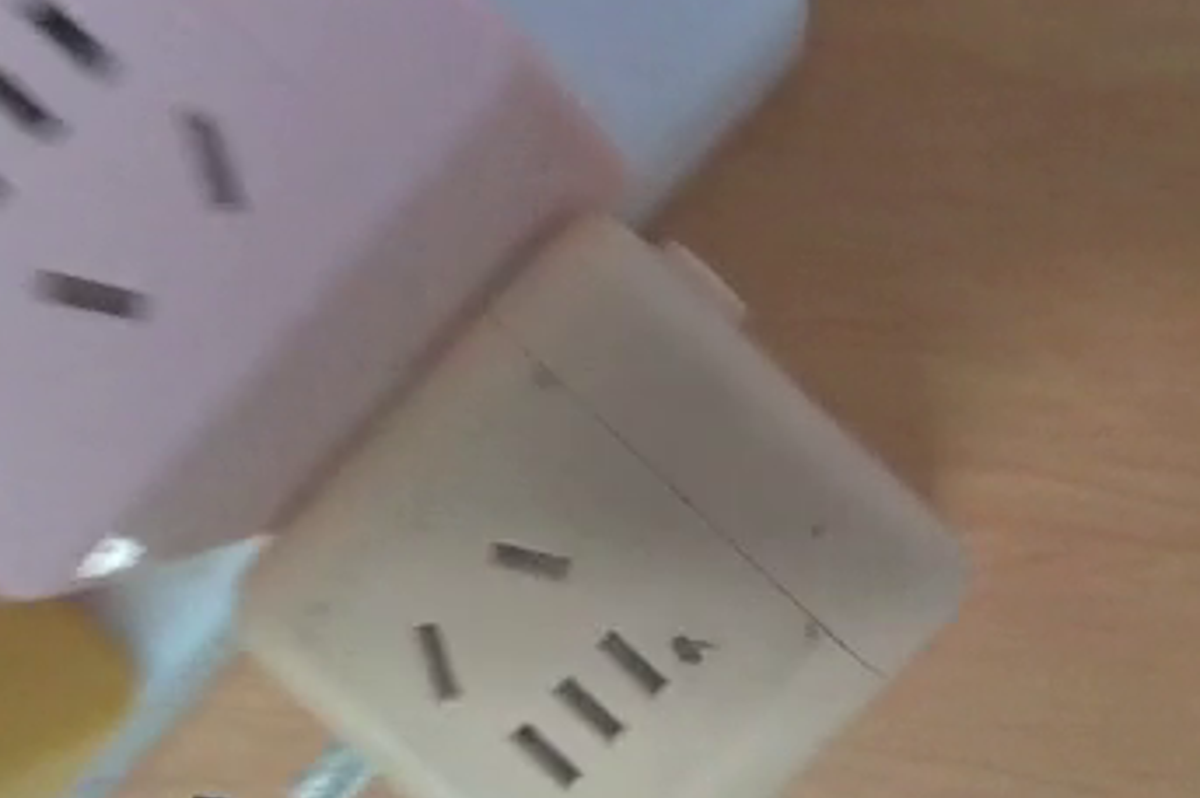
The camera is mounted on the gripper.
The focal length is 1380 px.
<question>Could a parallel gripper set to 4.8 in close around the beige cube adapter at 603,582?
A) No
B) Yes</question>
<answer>B</answer>
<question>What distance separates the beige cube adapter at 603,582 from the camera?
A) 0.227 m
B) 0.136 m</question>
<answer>B</answer>
